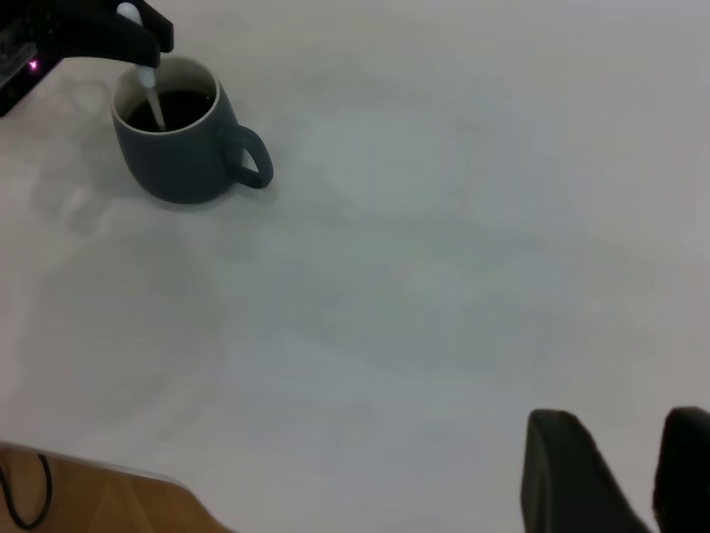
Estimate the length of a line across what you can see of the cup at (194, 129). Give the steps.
Physical span ≈ 8.9 cm
Endpoints: (122, 151), (234, 117)
Span in the image = √((234 − 122)² + (151 − 117)²) = 117 px
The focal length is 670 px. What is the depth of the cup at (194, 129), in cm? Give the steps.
Distance from the camera = focal length × physical span ÷ span in the image = 670 × 8.9 ÷ 117 = 51.0 cm
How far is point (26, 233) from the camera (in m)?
0.55
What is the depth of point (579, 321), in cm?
52.3
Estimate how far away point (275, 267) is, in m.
0.54
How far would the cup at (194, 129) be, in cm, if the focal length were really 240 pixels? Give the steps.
Distance from the camera = focal length × physical span ÷ span in the image = 240 × 8.9 ÷ 117 = 18.3 cm
